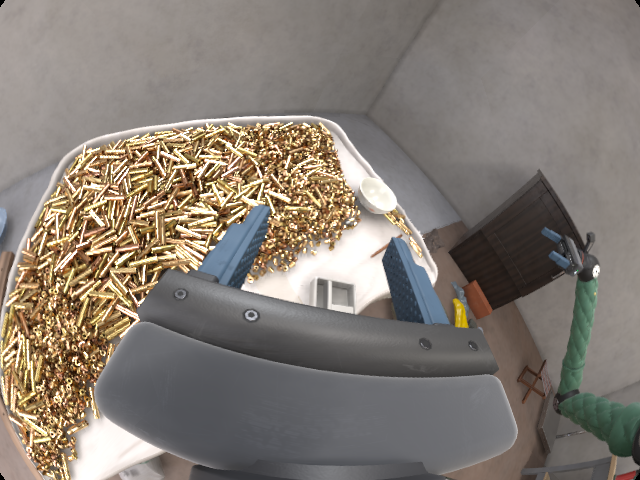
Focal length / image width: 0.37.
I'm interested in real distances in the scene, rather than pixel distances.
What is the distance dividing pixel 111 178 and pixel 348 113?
82.41 inches

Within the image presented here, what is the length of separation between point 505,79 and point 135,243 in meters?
2.178

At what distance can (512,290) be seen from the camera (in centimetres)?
115.4

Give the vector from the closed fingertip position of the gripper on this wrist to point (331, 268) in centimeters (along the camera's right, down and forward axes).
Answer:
(1.8, 6.2, 33.8)

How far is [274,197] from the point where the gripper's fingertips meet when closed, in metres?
0.381

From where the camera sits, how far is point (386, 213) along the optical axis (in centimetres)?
64.2

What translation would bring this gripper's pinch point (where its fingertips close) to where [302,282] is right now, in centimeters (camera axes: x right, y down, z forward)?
(-3.9, 8.4, 29.4)

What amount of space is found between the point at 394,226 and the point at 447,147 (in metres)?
1.531

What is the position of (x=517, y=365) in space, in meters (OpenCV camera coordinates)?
(1.514, 0.962, 1.202)

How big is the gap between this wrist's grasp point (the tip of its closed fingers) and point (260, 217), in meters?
0.046

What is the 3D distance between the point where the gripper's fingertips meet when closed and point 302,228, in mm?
362

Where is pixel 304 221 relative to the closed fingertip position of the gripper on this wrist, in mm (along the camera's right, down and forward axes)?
(-40, -37, 362)

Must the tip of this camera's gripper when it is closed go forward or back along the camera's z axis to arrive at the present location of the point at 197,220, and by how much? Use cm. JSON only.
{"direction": "forward", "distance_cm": 24.3}

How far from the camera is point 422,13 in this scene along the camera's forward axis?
1186mm

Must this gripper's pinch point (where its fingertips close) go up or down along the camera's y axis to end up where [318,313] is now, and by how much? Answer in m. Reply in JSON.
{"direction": "down", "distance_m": 0.024}

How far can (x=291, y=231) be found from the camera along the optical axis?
1.581ft

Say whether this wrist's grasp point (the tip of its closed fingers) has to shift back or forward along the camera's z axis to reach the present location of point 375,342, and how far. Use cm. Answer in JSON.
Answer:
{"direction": "back", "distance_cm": 9.3}

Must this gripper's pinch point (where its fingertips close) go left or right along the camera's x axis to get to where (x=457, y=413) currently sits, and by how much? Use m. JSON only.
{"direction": "right", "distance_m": 0.028}

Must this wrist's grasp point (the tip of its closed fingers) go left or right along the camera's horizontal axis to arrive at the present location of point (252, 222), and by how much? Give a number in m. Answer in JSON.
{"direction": "left", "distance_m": 0.042}

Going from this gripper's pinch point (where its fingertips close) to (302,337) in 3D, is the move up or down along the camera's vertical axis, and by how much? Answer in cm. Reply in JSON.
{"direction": "down", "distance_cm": 2.8}
